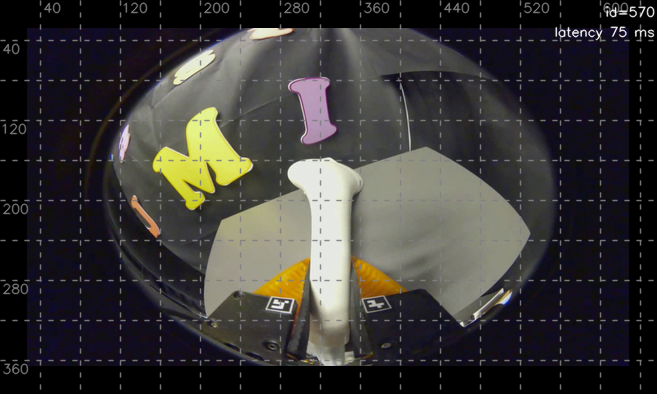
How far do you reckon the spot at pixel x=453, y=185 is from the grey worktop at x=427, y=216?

around 9.1 centimeters

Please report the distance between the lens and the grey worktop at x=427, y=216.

around 16.1 centimeters

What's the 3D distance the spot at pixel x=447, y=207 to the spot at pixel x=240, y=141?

around 56.3 centimeters

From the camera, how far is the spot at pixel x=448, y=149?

around 36.5 centimeters

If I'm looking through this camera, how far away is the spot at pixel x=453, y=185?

around 18.2 centimeters

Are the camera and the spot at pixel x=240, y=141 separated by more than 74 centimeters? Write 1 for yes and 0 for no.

0

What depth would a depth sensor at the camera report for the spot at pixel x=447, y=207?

around 15.8 centimeters

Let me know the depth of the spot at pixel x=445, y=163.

around 22.8 centimeters

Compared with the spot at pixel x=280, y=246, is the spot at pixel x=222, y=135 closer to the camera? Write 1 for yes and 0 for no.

0

